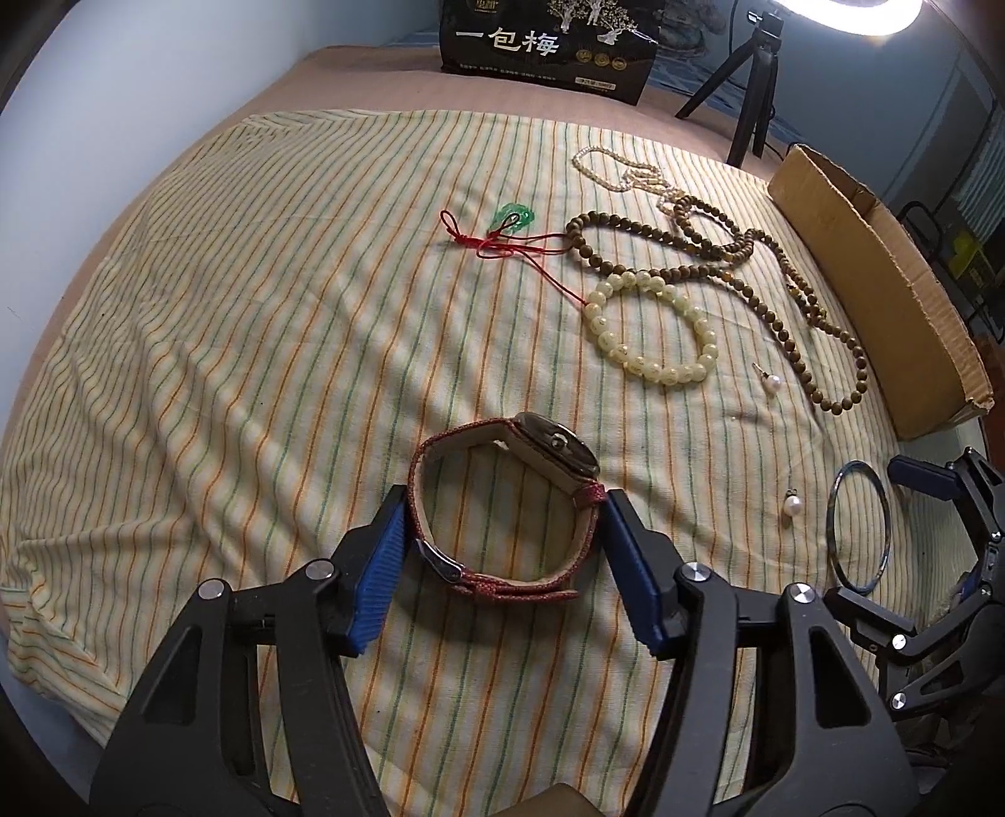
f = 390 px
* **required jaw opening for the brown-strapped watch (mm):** 58
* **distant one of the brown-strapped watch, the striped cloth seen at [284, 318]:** striped cloth
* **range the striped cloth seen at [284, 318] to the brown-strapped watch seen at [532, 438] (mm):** 113
